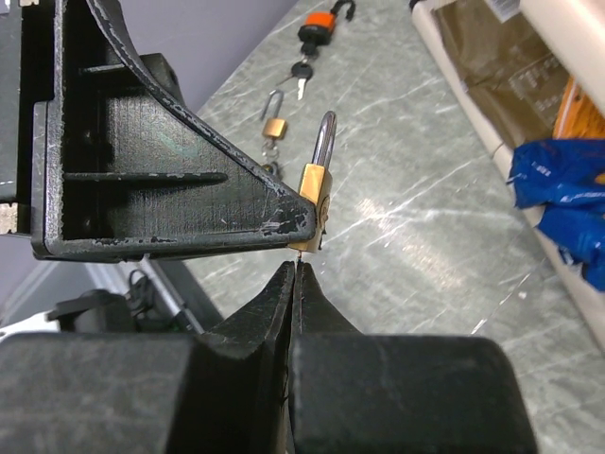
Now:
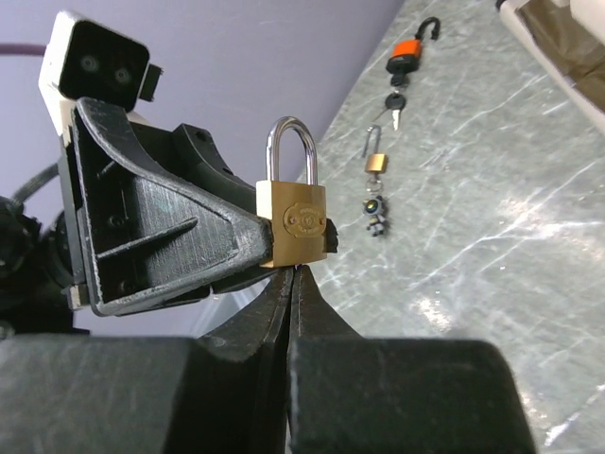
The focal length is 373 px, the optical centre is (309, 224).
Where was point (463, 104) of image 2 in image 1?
[368, 88]
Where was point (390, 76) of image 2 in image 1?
[300, 44]
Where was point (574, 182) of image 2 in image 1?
[454, 175]
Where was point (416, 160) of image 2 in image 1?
[316, 132]
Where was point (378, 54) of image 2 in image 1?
[289, 19]
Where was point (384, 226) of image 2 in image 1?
hidden
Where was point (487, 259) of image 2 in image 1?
[373, 236]
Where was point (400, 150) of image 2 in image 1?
[301, 120]
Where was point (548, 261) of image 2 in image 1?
[426, 242]
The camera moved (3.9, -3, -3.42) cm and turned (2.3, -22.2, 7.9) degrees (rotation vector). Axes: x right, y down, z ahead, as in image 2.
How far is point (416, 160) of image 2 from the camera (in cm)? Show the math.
Same point in image 1: (316, 132)
Lens distortion: small
Without the rotation = (316, 132) rotated by (-2.3, 22.2, -7.9) degrees = (455, 131)
Disparity in x = 455 - 416 = 39 px
Pixels from centre = 455 - 309 = 146 px
Depth = (focal length * move right - pixels from centre * move ahead) / disparity = (373 * 3.9 - 146 * (-3.42)) / 39 = (1454.7 - (-499.32)) / 39 = 1954.02 / 39 = 50.1 cm
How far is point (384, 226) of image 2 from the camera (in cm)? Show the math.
Same point in image 1: hidden, so can't triangulate
Estimated depth ≈ 51.4 cm
